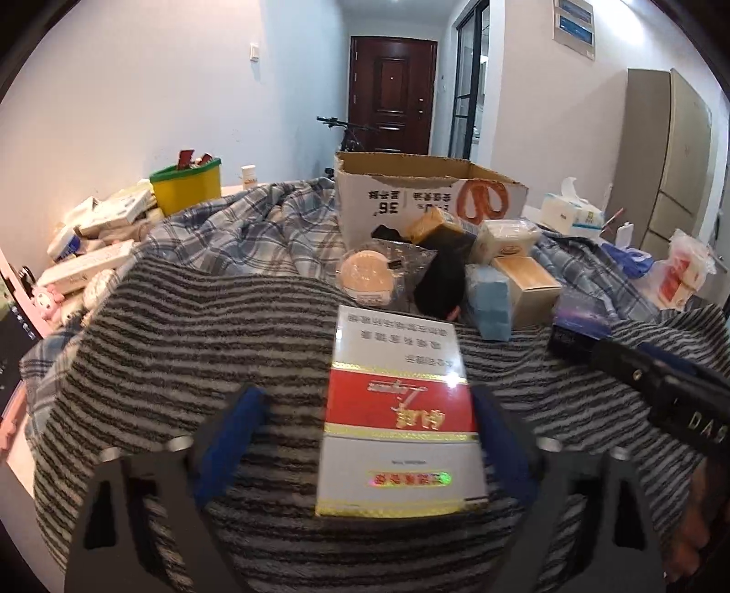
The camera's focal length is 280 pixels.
Could you estimate how far the grey striped blanket at (183, 329) is from the camera? A rough figure will do.
I'd estimate 0.15 m.
What's the spatial distance between the spot at (491, 269) and the grey striped blanket at (183, 329)? A rough figure will do.
Around 0.23 m.
the depth at the spot at (419, 449)? A rough figure will do.
Roughly 0.08 m.
Estimate the distance between the camera and the spot at (491, 269). A rough figure will do.
0.21 m from the camera.
How far is the yellow tub at (187, 187) from where the picture was taken? A rough figure will do.
0.39 m from the camera.
Which one is more in the foreground, the spot at (158, 262) or the spot at (362, 182)?
Pretty sure it's the spot at (158, 262).
farther from camera: the spot at (522, 407) or the spot at (250, 464)?
The spot at (522, 407) is farther.
Q: distance between the yellow tub at (187, 187) and the spot at (158, 262)? A rough figure will do.
Estimated: 0.30 m.
